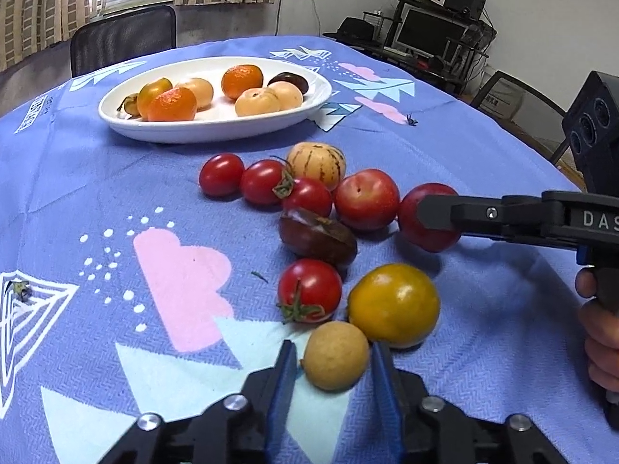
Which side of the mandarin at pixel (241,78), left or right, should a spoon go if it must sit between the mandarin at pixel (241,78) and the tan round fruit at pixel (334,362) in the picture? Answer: right
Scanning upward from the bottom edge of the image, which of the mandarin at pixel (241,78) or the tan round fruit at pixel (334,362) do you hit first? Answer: the tan round fruit
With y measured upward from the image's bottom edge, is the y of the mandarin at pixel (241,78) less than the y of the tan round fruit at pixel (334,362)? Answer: no
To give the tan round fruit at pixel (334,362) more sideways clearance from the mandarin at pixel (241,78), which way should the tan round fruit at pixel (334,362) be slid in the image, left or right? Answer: right
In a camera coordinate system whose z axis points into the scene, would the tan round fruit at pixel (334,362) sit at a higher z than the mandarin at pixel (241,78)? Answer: no
